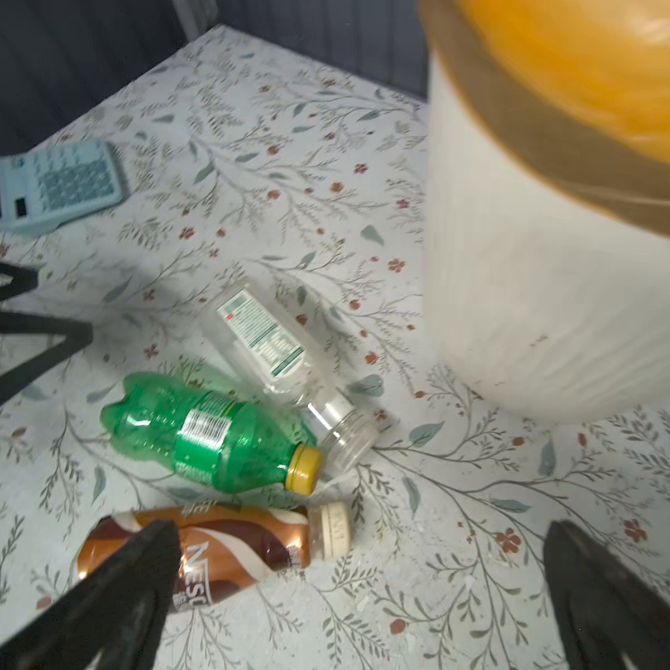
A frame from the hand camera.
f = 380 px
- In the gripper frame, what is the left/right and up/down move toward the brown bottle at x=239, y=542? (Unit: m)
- Left: 0.074 meters, then down: 0.129 meters.
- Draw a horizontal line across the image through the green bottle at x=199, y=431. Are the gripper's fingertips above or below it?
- Below.
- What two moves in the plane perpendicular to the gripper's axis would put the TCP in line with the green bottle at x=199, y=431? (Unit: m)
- Left: 0.107 meters, then down: 0.085 meters.
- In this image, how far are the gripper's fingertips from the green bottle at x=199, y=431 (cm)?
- 19.2 centimeters.
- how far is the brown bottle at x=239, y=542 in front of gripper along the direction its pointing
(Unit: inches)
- 3.5 inches.
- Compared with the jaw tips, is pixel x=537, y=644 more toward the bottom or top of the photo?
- Bottom.
